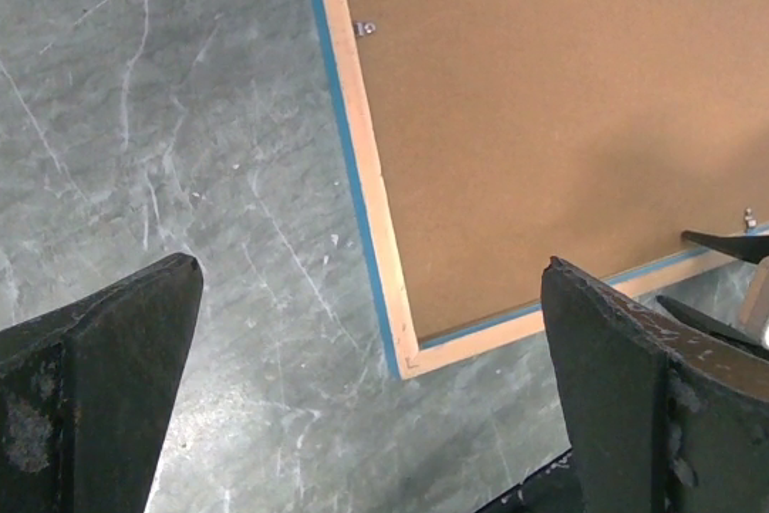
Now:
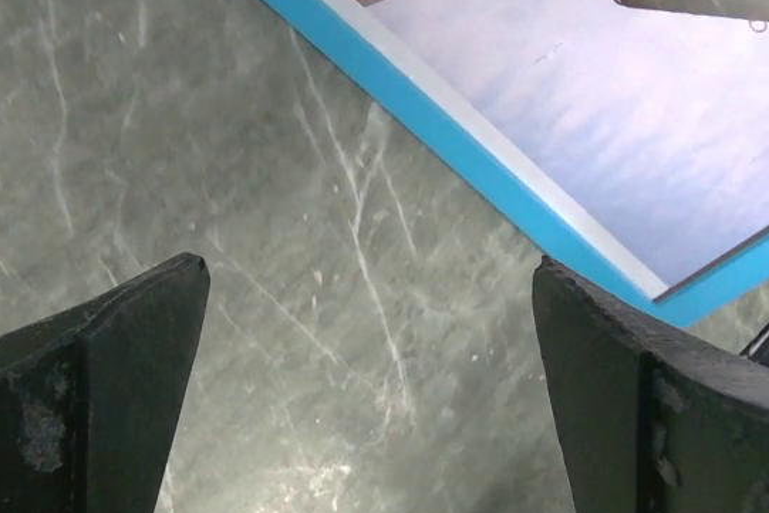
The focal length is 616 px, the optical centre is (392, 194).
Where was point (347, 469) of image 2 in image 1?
[318, 414]
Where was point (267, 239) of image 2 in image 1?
[299, 195]
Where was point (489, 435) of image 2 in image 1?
[443, 411]
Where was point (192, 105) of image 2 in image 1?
[262, 57]
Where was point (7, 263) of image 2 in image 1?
[61, 158]
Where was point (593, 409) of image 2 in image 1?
on the gripper
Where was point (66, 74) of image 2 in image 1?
out of view
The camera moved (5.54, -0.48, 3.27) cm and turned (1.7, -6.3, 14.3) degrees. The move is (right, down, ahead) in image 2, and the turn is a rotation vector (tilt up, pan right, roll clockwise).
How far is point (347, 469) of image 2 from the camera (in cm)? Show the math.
Same point in image 1: (318, 414)
Lens distortion: small
With the camera's turn undone = (318, 414) rotated by (-1.7, 6.3, -14.3) degrees = (444, 437)
Parallax in x = 444 - 347 = 97 px
Pixels from centre = 444 - 392 = 52 px
Depth = (focal length * move right - pixels from centre * move ahead) / parallax = (616 * 5.54 - 52 * 3.27) / 97 = (3412.64 - 170.04) / 97 = 3242.6 / 97 = 33.4 cm
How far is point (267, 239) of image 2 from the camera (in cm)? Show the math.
Same point in image 1: (299, 195)
Lens distortion: small
With the camera's turn undone = (299, 195) rotated by (-1.7, 6.3, -14.3) degrees = (372, 227)
Parallax in x = 372 - 267 = 105 px
Pixels from centre = 372 - 392 = -20 px
Depth = (focal length * move right - pixels from centre * move ahead) / parallax = (616 * 5.54 - (-20) * 3.27) / 105 = (3412.64 - (-65.4)) / 105 = 3478.04 / 105 = 33.1 cm
